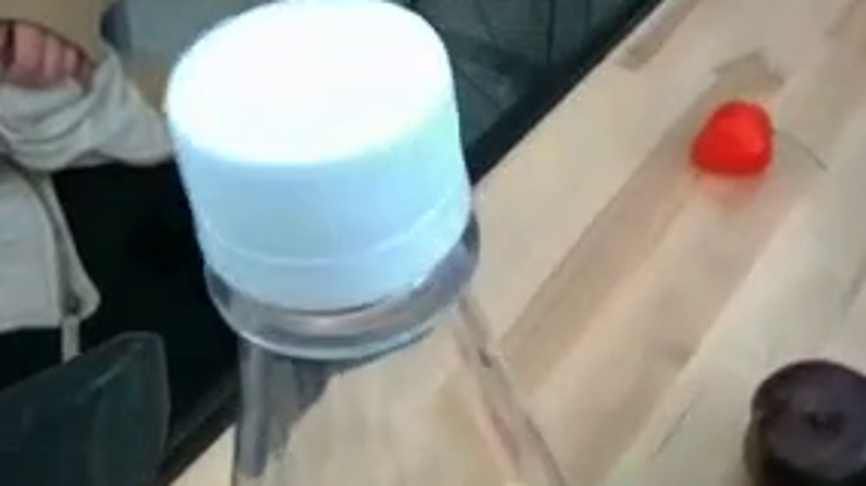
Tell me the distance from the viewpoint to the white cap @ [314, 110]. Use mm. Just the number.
99
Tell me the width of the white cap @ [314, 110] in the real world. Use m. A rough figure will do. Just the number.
0.03
